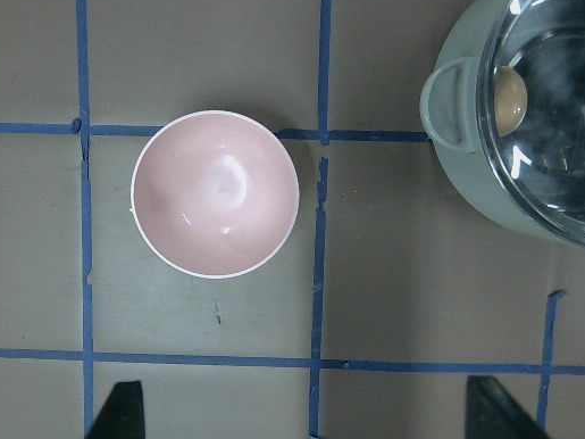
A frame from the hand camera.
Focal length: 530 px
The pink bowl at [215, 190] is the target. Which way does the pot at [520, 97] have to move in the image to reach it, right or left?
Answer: left
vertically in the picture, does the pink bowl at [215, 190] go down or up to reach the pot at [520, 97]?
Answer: up
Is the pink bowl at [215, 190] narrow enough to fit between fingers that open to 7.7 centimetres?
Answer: no
